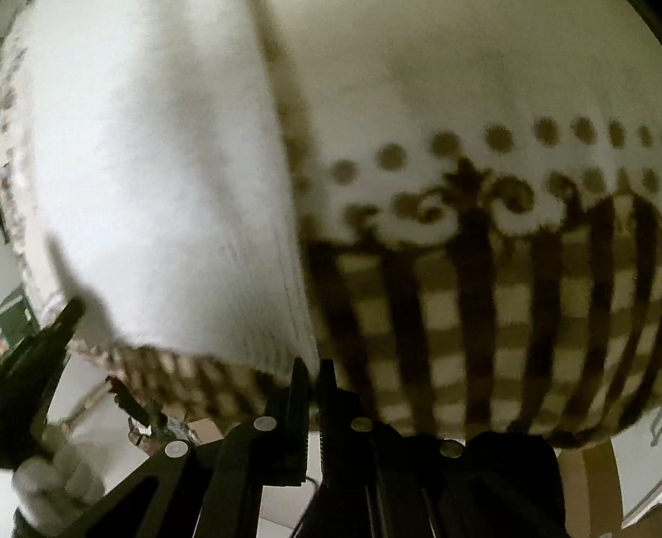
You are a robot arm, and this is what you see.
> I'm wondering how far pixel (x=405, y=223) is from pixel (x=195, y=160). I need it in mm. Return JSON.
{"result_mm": 78}
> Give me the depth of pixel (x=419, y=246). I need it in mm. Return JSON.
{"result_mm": 86}
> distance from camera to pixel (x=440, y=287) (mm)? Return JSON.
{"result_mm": 88}
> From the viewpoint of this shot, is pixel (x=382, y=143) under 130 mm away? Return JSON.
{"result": true}
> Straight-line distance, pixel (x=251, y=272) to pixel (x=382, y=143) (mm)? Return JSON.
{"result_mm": 65}
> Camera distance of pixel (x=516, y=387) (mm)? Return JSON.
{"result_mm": 90}
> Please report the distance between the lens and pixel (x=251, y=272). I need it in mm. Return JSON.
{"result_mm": 105}
